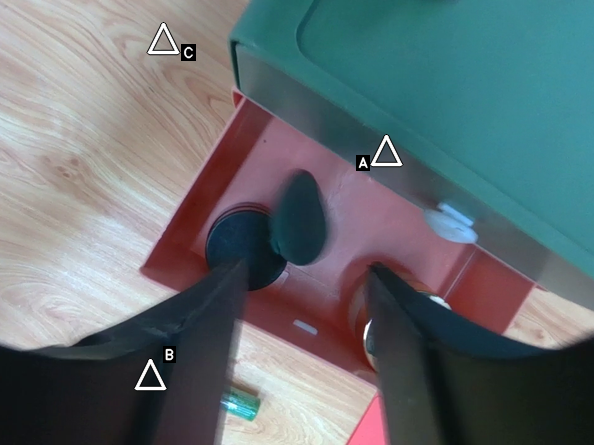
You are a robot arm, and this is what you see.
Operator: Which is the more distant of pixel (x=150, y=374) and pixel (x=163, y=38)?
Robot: Pixel (x=163, y=38)
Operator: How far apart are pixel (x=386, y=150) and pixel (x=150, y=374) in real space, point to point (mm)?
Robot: Around 87 millimetres
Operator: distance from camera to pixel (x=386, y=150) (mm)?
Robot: Around 119 millimetres
